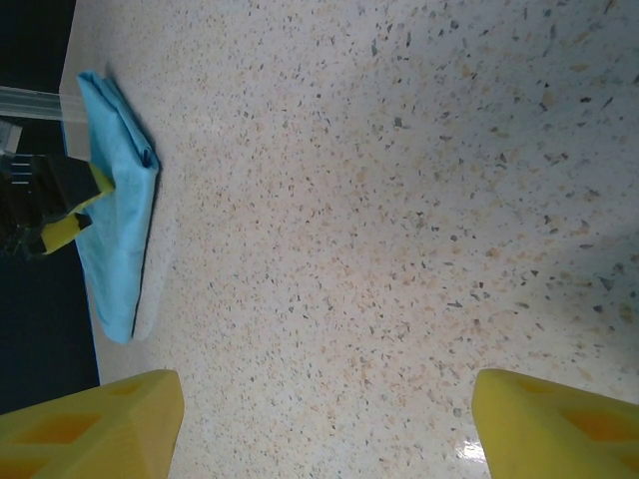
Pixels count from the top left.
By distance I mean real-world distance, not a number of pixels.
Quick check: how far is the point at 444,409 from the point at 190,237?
Approximately 22.9 centimeters
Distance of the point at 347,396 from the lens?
Approximately 17.8 centimeters
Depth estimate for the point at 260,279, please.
Approximately 22.8 centimeters
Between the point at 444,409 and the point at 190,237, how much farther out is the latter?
Approximately 16.4 centimeters
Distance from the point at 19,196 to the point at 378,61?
Approximately 36.7 centimeters
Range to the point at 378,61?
Approximately 14.7 centimeters
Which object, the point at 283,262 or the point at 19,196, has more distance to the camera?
The point at 19,196
